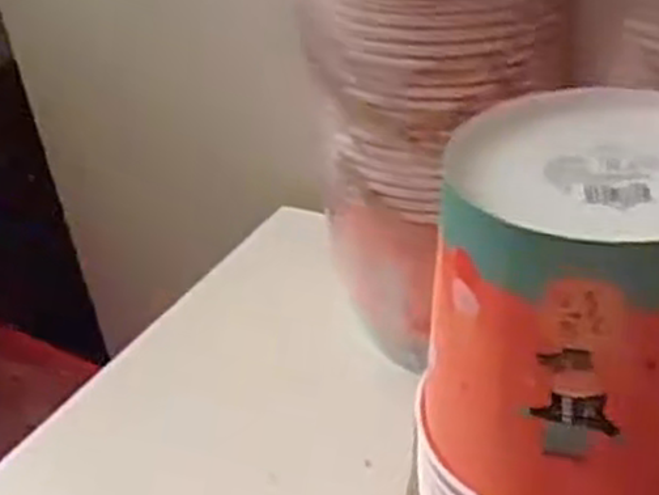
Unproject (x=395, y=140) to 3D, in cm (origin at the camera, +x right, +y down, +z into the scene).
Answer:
(3.9, -6.2, 57.9)

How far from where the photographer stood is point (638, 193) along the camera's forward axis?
383 millimetres

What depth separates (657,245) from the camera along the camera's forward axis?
1.112 ft

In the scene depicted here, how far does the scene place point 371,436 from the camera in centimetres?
61.6

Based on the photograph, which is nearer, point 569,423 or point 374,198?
point 569,423

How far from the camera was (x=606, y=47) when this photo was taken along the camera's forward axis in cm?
50.7

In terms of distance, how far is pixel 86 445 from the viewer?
61.8 centimetres

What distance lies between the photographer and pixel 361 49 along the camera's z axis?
549 mm

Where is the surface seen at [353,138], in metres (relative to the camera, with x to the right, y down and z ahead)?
(0.015, -0.064, 0.591)

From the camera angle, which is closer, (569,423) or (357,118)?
(569,423)

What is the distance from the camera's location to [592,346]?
1.152 ft

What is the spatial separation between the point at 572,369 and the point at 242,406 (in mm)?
328

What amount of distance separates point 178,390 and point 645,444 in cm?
36.9

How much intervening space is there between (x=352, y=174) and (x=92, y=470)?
240 mm

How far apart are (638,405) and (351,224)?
11.32 inches

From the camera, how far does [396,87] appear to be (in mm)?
553

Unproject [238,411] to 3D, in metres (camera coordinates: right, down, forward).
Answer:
(-0.059, 0.108, 0.642)

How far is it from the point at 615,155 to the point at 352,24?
191 mm

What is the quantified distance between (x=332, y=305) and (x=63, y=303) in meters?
0.67

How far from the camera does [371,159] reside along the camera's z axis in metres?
0.59

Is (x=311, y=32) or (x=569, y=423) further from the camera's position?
(x=311, y=32)
